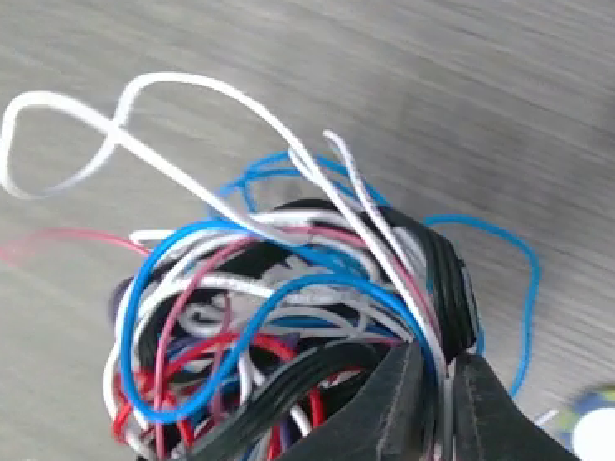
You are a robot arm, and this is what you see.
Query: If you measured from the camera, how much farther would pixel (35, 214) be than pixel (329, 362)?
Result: 0.140 metres behind.
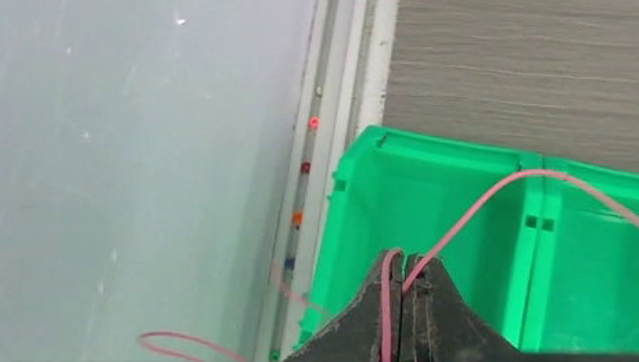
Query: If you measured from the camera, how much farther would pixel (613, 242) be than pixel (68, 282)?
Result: 0.131 metres behind.
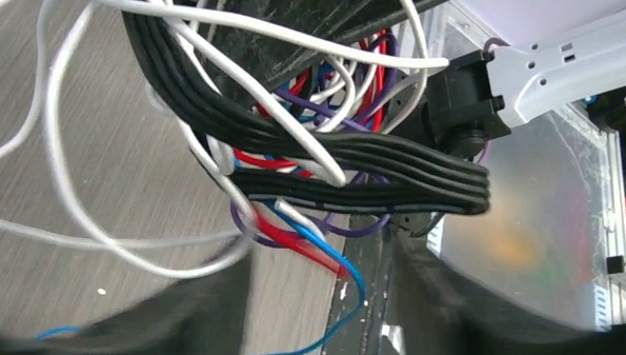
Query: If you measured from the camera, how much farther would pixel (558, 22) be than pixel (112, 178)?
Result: 0.321 metres behind.
